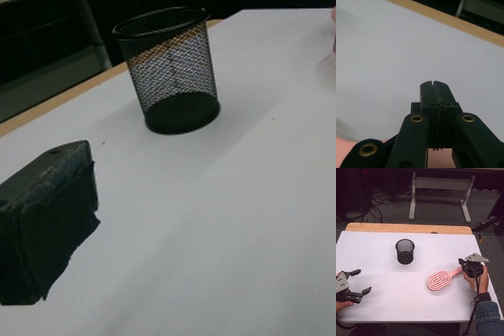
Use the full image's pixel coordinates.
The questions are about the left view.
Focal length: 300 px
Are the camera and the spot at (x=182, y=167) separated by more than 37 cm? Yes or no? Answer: no
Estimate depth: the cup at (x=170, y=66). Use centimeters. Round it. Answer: 27 cm
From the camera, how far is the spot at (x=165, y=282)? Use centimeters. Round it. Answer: 18 cm
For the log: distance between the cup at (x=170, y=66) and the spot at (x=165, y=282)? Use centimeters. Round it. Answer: 18 cm
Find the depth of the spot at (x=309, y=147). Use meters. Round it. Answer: 0.24 m
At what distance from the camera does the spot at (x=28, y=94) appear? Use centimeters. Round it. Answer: 173 cm
